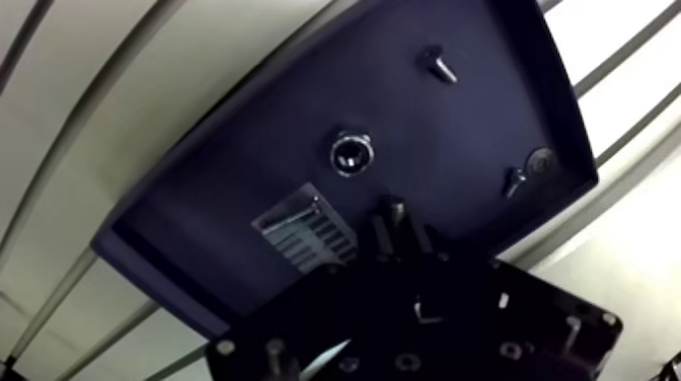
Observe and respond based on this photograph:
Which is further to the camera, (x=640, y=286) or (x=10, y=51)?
(x=640, y=286)

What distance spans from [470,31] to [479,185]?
0.074m

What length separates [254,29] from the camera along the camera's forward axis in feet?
0.469

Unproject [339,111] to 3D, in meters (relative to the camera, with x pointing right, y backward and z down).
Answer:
(0.006, -0.157, -0.034)

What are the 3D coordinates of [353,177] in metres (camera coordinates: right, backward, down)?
(0.012, -0.173, -0.007)

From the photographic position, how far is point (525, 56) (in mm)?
141

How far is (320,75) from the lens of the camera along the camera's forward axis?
14.9 centimetres

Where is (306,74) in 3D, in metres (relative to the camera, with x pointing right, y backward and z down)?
(-0.008, -0.148, -0.047)

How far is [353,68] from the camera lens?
0.148m

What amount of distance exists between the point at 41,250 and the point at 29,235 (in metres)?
0.012

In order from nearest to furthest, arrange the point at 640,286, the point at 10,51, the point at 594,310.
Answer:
the point at 594,310
the point at 10,51
the point at 640,286

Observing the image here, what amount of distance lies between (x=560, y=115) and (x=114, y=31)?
0.197 m

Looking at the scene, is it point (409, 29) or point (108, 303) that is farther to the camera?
point (108, 303)

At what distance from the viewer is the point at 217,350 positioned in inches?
3.64

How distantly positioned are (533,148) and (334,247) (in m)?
0.110

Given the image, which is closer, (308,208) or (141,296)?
(308,208)

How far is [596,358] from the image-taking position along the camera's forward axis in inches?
3.50

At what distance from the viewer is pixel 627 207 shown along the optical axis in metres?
0.188

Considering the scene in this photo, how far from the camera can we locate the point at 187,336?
23.4 centimetres

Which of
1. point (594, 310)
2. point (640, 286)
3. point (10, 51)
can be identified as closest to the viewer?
point (594, 310)

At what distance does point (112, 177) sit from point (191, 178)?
4.4 centimetres

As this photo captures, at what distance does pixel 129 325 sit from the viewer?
234 mm

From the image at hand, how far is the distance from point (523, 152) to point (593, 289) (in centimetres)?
13.9
